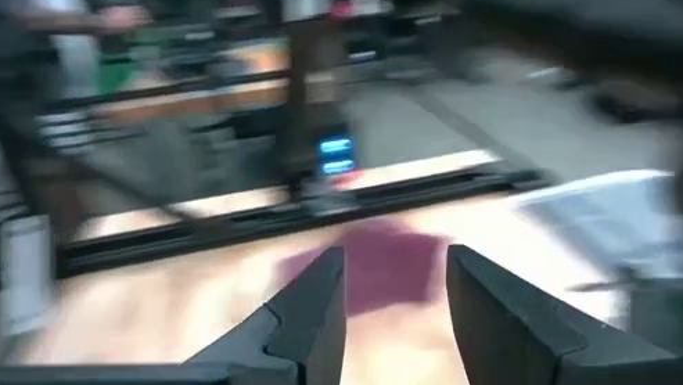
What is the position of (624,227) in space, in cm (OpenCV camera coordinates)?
(34.1, 4.3, 52.5)

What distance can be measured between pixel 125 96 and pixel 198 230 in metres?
1.204

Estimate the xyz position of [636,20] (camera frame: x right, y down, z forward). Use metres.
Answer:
(0.111, -0.065, 0.163)

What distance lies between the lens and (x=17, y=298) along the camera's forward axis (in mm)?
599

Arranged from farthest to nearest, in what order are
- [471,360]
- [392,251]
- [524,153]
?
1. [524,153]
2. [392,251]
3. [471,360]

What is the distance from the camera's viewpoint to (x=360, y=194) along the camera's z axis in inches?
31.25

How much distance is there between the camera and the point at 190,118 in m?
1.682

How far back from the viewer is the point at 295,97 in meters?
0.588

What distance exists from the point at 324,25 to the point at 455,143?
9.339 ft

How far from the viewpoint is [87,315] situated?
600 millimetres

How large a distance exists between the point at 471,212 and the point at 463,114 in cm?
322.5

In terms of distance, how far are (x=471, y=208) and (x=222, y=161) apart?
243.0 cm

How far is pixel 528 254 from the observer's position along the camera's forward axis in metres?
0.618

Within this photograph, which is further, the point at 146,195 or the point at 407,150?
the point at 407,150

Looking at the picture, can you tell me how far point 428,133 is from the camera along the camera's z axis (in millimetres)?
3441

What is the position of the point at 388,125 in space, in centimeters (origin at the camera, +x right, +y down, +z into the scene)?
(39.1, -55.2, 369.9)

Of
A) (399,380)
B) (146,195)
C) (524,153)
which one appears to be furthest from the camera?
(524,153)

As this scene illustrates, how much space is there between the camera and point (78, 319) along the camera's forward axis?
59.6 cm

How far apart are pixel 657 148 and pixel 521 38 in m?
3.258

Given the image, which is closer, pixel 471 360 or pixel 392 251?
pixel 471 360

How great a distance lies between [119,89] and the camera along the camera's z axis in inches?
68.20

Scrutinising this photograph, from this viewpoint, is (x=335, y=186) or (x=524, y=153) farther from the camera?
(x=524, y=153)

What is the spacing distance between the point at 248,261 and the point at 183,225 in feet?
0.421
